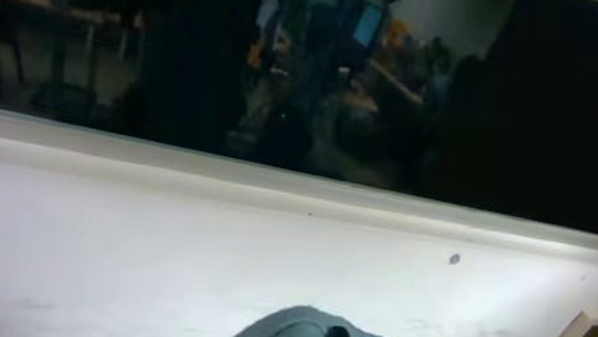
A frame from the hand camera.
Tell me the distance from the viewpoint to pixel x=159, y=138. Give it in meters. Answer: approx. 0.510 meters
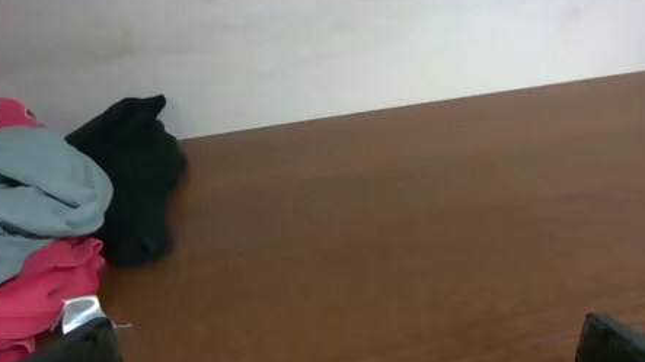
Tell me the distance from the viewpoint to pixel x=35, y=162. Give it in meters. Answer: approx. 0.384 meters
